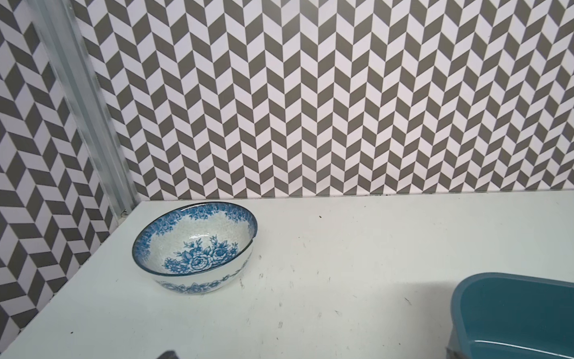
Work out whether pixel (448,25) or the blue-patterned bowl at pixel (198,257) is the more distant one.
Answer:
pixel (448,25)
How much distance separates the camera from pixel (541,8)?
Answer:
39.5 centimetres
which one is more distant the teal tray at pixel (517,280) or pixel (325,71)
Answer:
pixel (325,71)
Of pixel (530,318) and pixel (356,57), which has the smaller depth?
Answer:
pixel (530,318)
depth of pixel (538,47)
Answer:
41.3 centimetres
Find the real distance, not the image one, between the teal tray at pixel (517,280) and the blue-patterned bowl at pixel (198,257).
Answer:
33.1 centimetres
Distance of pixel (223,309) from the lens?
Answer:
28.3 centimetres
